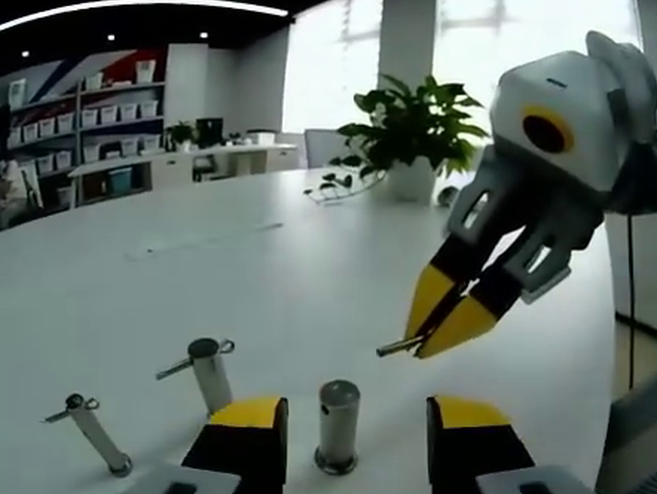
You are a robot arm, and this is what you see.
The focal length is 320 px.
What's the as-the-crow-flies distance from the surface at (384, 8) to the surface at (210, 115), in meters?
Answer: Roughly 3.609 m
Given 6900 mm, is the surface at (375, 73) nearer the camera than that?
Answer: Yep
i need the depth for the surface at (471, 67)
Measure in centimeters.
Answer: Roughly 218.4 cm
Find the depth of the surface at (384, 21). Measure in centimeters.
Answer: Roughly 264.4 cm
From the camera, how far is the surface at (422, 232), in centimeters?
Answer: Roughly 58.9 cm
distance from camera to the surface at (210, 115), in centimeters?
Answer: Roughly 502.4 cm
